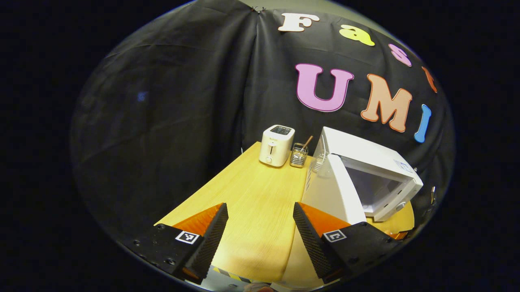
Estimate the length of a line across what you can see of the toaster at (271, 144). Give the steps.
Real size ≈ 13.1 cm
Opposite edges: (261, 143), (290, 148)
Size in the image = √((290 − 261)² + (148 − 143)²) = 29 px
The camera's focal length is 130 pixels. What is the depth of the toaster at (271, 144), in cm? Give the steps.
Depth = focal length × real size ÷ size in the image = 130 × 13.1 ÷ 29 = 58.7 cm
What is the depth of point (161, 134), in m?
0.392
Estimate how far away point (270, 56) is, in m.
0.612
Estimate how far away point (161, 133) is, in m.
0.391
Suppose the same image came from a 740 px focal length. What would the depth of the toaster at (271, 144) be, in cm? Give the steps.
Depth = focal length × real size ÷ size in the image = 740 × 13.1 ÷ 29 = 334.3 cm
